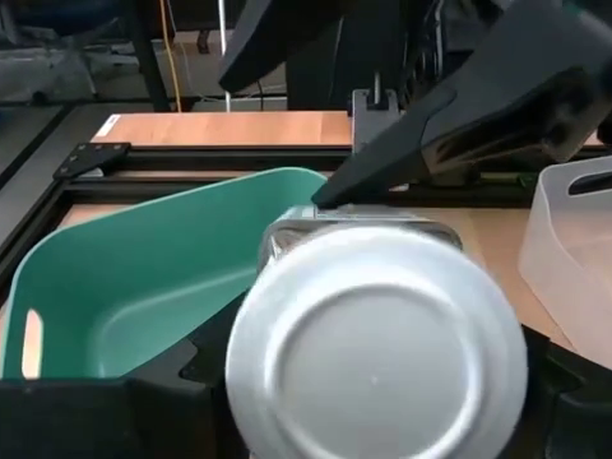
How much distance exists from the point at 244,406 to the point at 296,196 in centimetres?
26.1

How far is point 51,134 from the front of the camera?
240.5cm

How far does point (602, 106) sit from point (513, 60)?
0.02 m

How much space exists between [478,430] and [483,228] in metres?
0.33

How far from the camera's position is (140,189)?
1.325 feet

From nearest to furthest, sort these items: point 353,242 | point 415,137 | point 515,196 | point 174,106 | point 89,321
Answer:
1. point 353,242
2. point 415,137
3. point 89,321
4. point 515,196
5. point 174,106

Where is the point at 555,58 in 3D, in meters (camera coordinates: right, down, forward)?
(0.055, -0.038, 0.092)

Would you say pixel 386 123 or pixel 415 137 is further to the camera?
pixel 386 123

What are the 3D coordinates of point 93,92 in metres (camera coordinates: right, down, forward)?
(-1.437, -0.927, 2.764)

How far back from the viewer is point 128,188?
0.41 m

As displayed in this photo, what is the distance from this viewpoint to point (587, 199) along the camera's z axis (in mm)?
320

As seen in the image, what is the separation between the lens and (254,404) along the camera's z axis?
59mm

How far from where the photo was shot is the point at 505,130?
4.79 inches

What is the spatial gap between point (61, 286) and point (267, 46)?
215 mm

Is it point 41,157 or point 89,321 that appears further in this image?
point 41,157

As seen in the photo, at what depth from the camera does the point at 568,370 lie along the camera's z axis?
2.48 inches

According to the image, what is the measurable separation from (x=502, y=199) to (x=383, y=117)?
0.523 feet

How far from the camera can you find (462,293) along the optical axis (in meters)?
0.06

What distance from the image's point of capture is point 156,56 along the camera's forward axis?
7.032 ft

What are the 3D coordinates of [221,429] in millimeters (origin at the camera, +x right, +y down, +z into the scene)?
(-13, 30, 61)

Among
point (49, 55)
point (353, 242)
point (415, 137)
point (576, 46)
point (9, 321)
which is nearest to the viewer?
point (353, 242)

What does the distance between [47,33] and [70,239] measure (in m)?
3.12

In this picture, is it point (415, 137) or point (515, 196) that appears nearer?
point (415, 137)
